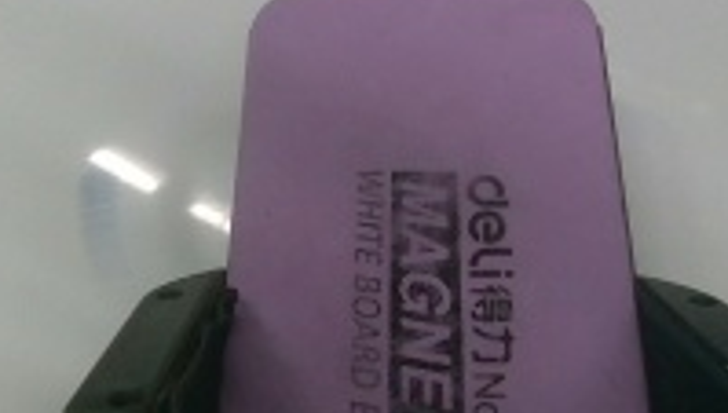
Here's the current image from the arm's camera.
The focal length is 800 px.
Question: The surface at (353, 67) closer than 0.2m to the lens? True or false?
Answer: True

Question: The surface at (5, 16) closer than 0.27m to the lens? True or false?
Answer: True

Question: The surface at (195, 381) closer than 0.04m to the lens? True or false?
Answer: False

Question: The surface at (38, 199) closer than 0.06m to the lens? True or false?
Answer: False

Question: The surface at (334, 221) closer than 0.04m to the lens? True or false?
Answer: False

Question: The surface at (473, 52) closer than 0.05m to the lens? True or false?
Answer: False

